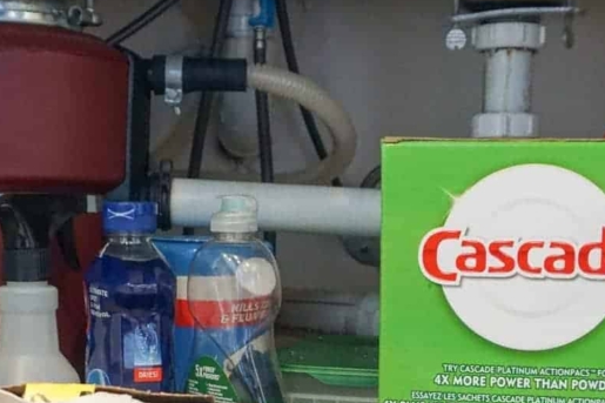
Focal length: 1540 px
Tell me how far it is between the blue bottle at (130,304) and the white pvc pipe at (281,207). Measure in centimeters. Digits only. 15.8
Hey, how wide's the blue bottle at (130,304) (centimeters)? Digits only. 5.8
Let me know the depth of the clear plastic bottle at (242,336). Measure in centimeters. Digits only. 103.9
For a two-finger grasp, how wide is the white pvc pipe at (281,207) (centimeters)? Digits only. 3.4
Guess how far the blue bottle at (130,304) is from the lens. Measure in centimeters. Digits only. 106.5
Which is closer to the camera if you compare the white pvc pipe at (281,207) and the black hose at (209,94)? white pvc pipe
